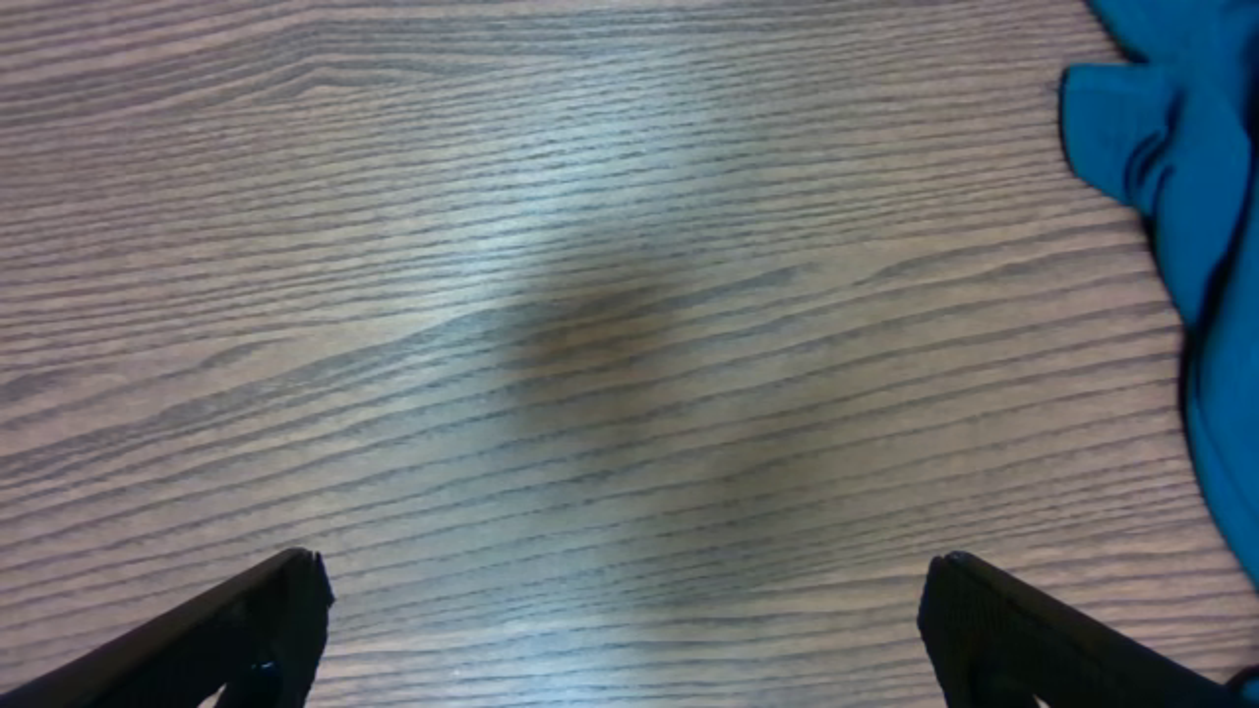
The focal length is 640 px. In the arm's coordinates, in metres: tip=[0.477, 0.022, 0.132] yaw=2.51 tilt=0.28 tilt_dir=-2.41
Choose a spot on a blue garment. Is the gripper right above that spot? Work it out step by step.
Blue garment: at (1155, 111)
Spot straight below the gripper: (603, 389)
Offset right in the image ≈ 0.180 m
Offset up in the image ≈ 0.096 m
Image right, in the arm's axes = (cos(yaw), sin(yaw)) = (cos(2.51), sin(2.51)) = (-0.807, 0.590)
Image up, in the arm's axes = (-sin(yaw), cos(yaw)) = (-0.590, -0.807)
Move = offset right · image right + offset up · image up = 0.180 · (-0.807, 0.590) + 0.096 · (-0.590, -0.807) = (-0.202, 0.029) m
Target = tip + move = (0.477, 0.022) + (-0.202, 0.029) = (0.275, 0.051) m
Distance to move = √((-0.202)² + 0.029²) = 0.204 m
Lined up (within 0.02 m)? 0.204 ≥ 0.02, so no
